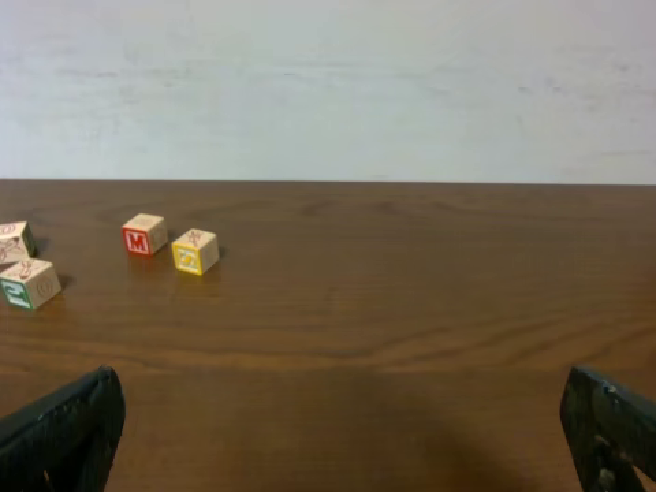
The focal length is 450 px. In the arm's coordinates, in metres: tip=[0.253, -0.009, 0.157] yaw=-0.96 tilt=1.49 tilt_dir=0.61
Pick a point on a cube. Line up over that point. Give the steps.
Cube: at (28, 280)
Spot straight below the gripper: below the image
Offset right in the image ≈ -0.251 m
Offset up in the image ≈ 0.229 m
Image right, in the arm's axes = (cos(yaw), sin(yaw)) = (cos(-0.96), sin(-0.96)) = (0.574, -0.819)
Image up, in the arm's axes = (-sin(yaw), cos(yaw)) = (0.819, 0.574)
Move = offset right × image right + offset up × image up = -0.251 × (0.574, -0.819) + 0.229 × (0.819, 0.574) = (0.043, 0.337) m
Target = tip + move = (0.253, -0.009) + (0.043, 0.337) = (0.296, 0.328) m
Length of the move = √(0.043² + 0.337²) = 0.340 m
Lined up before the move (within 0.02 m)? 0.340 ≥ 0.02, so no
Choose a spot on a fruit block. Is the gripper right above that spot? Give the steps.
Fruit block: at (145, 233)
Spot straight below the gripper: below the image
Offset right in the image ≈ -0.184 m
Offset up in the image ≈ 0.309 m
Image right, in the arm's axes = (cos(yaw), sin(yaw)) = (cos(-0.96), sin(-0.96)) = (0.574, -0.819)
Image up, in the arm's axes = (-sin(yaw), cos(yaw)) = (0.819, 0.574)
Move = offset right × image right + offset up × image up = -0.184 × (0.574, -0.819) + 0.309 × (0.819, 0.574) = (0.147, 0.328) m
Target = tip + move = (0.253, -0.009) + (0.147, 0.328) = (0.400, 0.319) m
Length of the move = √(0.147² + 0.328²) = 0.359 m
Lined up (within 0.02 m)? 0.359 ≥ 0.02, so no
